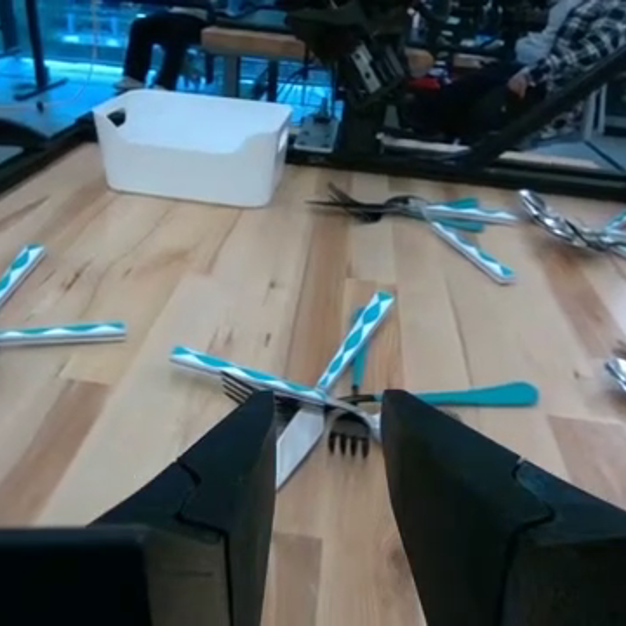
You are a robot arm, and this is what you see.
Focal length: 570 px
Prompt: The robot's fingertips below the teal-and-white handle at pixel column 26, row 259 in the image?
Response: Yes.

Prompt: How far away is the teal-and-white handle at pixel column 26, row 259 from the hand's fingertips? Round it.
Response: 41 centimetres.

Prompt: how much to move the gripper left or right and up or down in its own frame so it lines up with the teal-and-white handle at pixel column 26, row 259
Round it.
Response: 21 centimetres to the left and 5 centimetres down.

